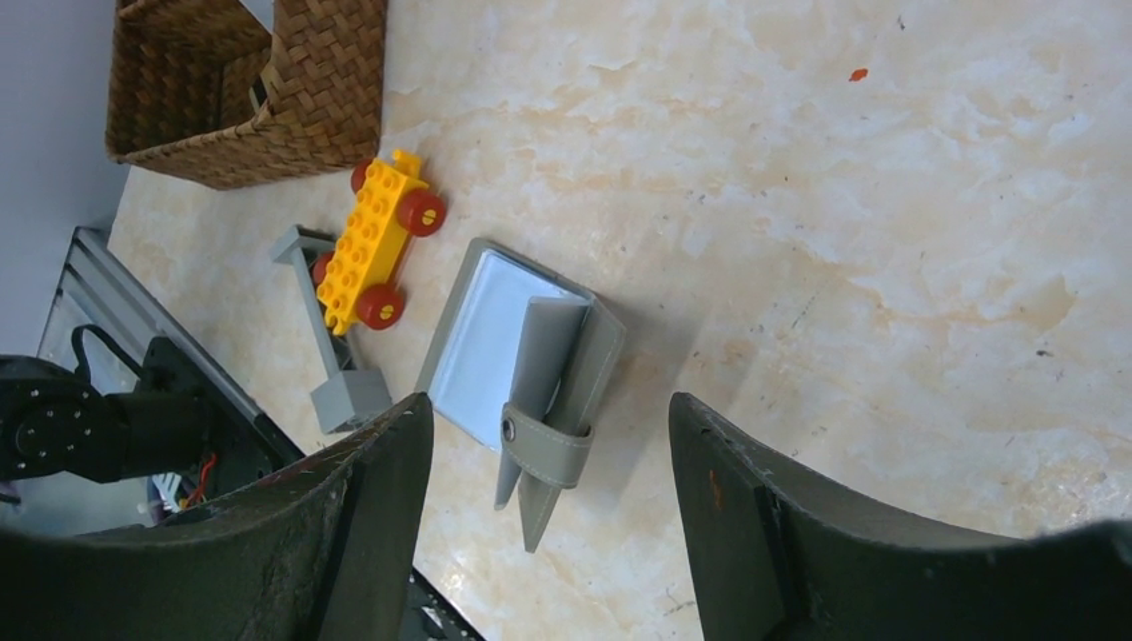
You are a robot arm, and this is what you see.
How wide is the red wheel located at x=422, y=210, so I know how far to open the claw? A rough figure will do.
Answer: approximately 3 centimeters
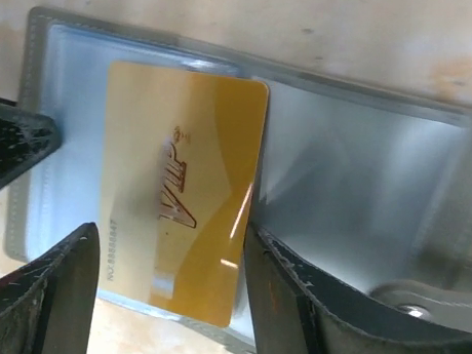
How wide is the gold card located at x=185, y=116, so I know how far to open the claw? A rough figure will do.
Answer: approximately 5 centimeters
